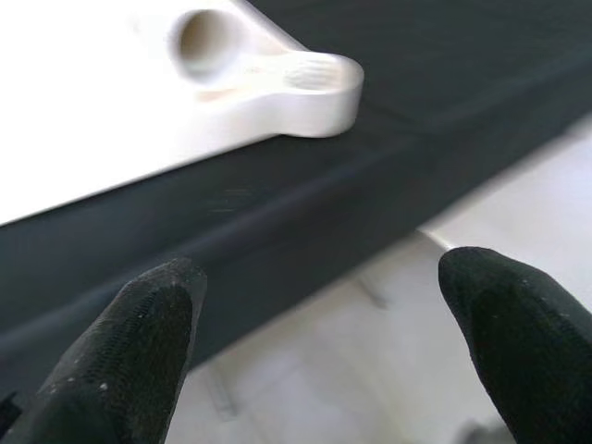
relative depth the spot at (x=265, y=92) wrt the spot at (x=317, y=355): -25.7 inches
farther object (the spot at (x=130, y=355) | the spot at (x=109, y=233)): the spot at (x=109, y=233)
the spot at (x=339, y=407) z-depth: 32.3 inches
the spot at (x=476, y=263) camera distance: 3.5 inches
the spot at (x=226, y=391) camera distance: 33.3 inches
